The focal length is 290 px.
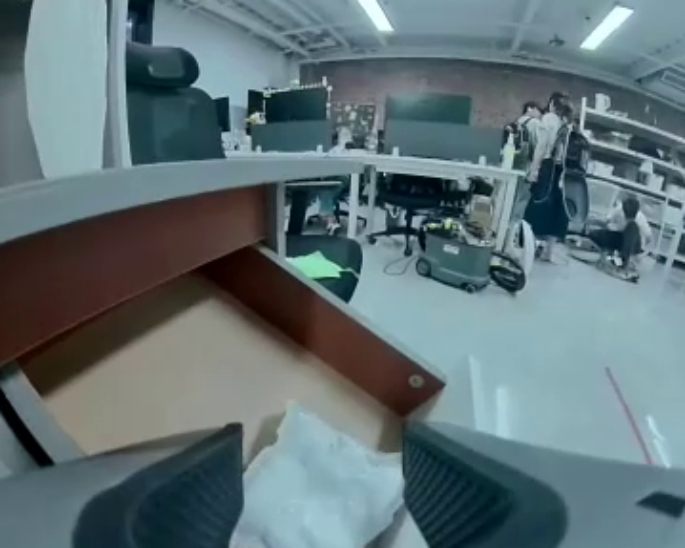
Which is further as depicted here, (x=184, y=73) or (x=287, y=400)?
(x=184, y=73)

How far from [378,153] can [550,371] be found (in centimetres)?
193.6

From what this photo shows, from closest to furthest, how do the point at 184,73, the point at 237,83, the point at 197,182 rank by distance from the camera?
the point at 197,182 → the point at 184,73 → the point at 237,83

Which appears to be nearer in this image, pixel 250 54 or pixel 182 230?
pixel 182 230

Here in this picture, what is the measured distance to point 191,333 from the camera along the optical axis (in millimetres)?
188

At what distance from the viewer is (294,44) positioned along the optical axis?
414.7cm

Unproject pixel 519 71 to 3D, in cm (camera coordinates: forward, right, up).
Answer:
(374.4, 295.6, 330.7)

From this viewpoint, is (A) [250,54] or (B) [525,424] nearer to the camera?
(B) [525,424]

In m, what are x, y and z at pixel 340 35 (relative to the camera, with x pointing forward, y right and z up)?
(3.965, 0.034, 3.993)

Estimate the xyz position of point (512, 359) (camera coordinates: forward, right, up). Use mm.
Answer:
(1213, 803, -399)

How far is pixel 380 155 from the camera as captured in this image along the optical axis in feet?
7.109

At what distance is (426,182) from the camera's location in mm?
2383

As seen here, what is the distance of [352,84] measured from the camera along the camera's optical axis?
4.581 metres

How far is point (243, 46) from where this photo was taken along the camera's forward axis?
3738mm

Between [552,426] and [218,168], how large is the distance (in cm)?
130.0

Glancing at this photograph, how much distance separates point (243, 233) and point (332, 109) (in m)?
2.474

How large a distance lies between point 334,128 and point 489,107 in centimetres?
343.3

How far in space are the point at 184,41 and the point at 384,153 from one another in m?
3.325

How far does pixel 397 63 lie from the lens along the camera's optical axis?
4.270 metres

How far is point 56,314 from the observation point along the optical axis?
77mm

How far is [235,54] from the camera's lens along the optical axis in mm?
3656

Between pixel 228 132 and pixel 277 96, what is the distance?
0.802 metres

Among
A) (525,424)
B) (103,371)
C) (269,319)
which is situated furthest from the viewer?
(525,424)
